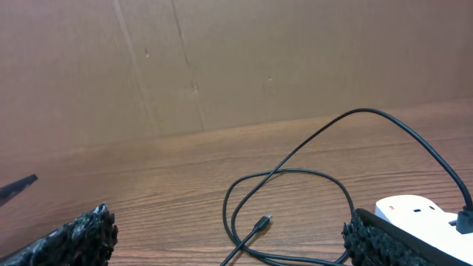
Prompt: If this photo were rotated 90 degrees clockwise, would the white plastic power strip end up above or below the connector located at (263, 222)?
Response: below

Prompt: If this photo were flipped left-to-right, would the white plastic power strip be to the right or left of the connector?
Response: left

